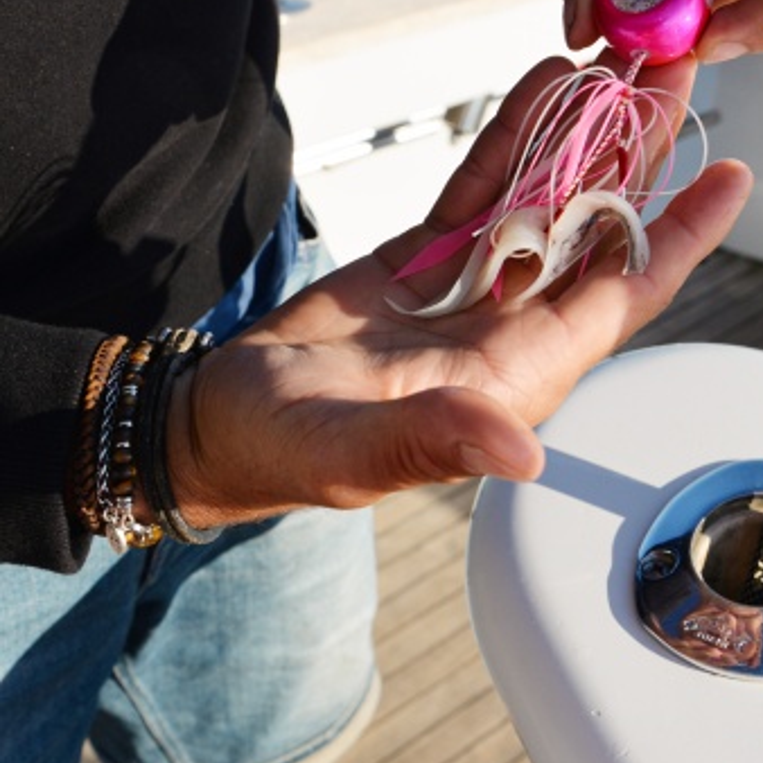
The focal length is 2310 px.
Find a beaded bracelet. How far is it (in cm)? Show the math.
Position in the image: (132, 439)
Edge pixels: (118, 554), (150, 335)
Size in the image = sqrt((150 - 118)^2 + (554 - 335)^2) = 221 px
Physical size ≈ 6.4 cm
Distance = focal length * physical size / size in the image = 2310 * 6.4 / 221 = 66.9 cm
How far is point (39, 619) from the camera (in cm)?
80.0
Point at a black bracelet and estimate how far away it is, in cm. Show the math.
Position in the image: (156, 430)
Edge pixels: (168, 330), (170, 538)
Size in the image = sqrt((170 - 168)^2 + (538 - 330)^2) = 208 px
Physical size ≈ 6.0 cm
Distance = focal length * physical size / size in the image = 2310 * 6.0 / 208 = 66.6 cm
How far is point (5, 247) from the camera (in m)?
0.768
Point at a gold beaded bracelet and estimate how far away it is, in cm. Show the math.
Position in the image: (123, 452)
Edge pixels: (118, 554), (123, 351)
Size in the image = sqrt((123 - 118)^2 + (554 - 351)^2) = 203 px
Physical size ≈ 5.9 cm
Distance = focal length * physical size / size in the image = 2310 * 5.9 / 203 = 67.1 cm
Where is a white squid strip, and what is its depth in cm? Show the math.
Position in the image: (542, 247)
Edge pixels: (391, 303), (635, 211)
Size in the image = sqrt((635 - 391)^2 + (303 - 211)^2) = 261 px
Physical size ≈ 8.6 cm
Distance = focal length * physical size / size in the image = 2310 * 8.6 / 261 = 76.1 cm
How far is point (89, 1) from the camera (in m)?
0.762
